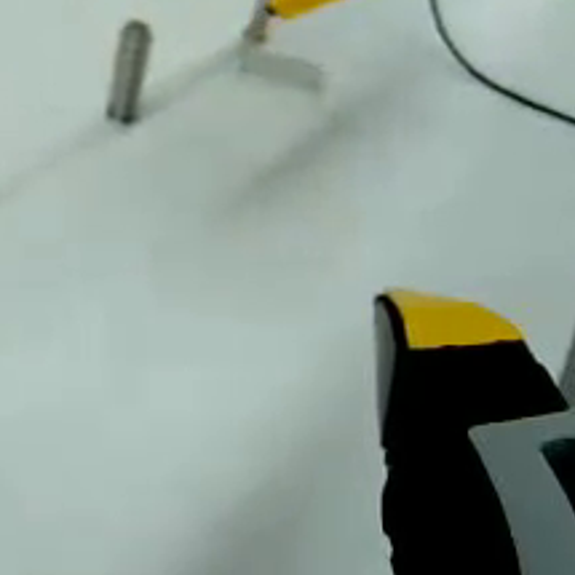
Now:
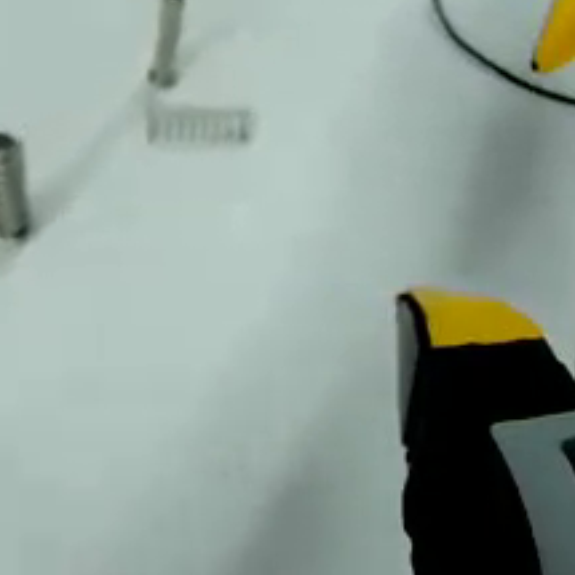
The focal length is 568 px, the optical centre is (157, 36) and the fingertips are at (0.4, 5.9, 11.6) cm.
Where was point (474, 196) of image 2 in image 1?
[486, 208]
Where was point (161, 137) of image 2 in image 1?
[252, 74]
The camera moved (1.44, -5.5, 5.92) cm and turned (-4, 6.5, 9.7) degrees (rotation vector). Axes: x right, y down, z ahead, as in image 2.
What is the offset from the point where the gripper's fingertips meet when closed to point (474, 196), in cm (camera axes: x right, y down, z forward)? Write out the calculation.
Same point in image 1: (486, 208)
Lens distortion: too large to triangulate
Estimated depth ~ 26.1 cm
Right of the camera ~ 17.0 cm
Down from the camera ~ 8.6 cm
Offset = (right, down, depth) - fingertips = (17.0, 8.6, 26.1) - (0.4, 5.9, 11.6) = (16.6, 2.7, 14.5) cm
If I closed now, would that point be between the fingertips? no
